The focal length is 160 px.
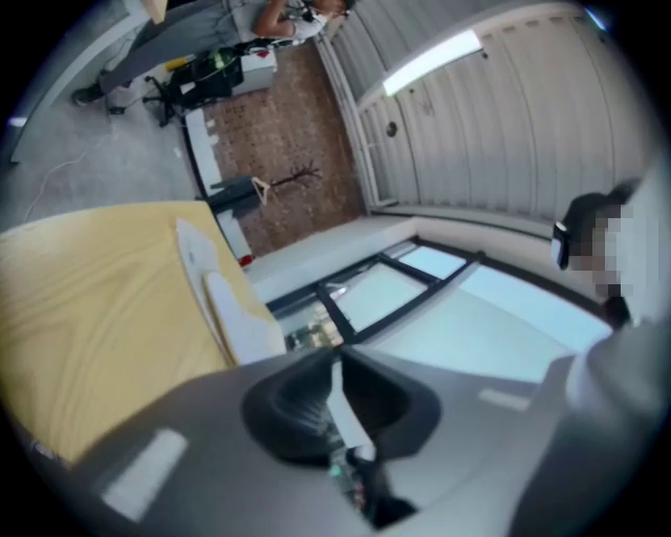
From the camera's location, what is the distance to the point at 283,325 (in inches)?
66.25

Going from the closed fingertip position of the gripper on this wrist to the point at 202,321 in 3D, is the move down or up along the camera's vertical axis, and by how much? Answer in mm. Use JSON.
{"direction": "down", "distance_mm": 41}

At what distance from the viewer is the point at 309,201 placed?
2.538 m

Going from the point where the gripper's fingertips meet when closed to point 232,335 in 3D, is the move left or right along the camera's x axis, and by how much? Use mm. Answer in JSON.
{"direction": "left", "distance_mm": 204}

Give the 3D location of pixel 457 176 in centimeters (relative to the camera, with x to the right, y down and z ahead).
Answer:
(143.3, -110.4, 145.1)

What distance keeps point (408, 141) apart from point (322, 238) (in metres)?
1.953

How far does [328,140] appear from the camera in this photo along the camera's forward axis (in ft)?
7.471

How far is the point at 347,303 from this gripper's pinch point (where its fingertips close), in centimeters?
148.2

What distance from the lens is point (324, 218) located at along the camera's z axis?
2.734m

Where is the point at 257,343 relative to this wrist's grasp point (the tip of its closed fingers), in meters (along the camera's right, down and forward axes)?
(-0.170, 0.098, 0.172)

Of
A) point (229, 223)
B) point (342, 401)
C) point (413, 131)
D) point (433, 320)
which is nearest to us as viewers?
point (342, 401)

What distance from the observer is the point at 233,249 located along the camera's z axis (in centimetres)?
227.7

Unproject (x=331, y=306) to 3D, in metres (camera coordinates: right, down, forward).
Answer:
(-0.050, 0.337, 1.379)

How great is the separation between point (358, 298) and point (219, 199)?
220.4 centimetres

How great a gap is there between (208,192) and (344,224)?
7.685 feet

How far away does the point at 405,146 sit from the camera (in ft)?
6.172

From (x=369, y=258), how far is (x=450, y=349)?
133.5 centimetres

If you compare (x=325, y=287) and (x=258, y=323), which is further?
(x=325, y=287)

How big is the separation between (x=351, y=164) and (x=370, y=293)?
2.394 m

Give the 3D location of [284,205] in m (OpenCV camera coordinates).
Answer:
(-0.861, -1.045, 2.395)

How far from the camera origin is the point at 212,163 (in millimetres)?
1731

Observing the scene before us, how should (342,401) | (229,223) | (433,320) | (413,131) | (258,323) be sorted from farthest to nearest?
1. (229,223)
2. (413,131)
3. (433,320)
4. (342,401)
5. (258,323)

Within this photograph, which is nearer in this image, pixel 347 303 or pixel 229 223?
pixel 347 303

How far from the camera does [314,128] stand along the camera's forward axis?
2.119m

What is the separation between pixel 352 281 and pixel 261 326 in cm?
160.9

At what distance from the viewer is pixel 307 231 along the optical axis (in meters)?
2.688
